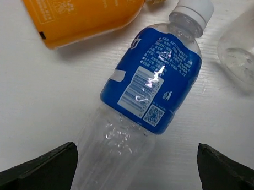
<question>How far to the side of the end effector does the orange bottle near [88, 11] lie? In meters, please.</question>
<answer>0.035 m left</answer>
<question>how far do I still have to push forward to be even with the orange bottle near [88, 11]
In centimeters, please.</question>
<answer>7.6 cm</answer>
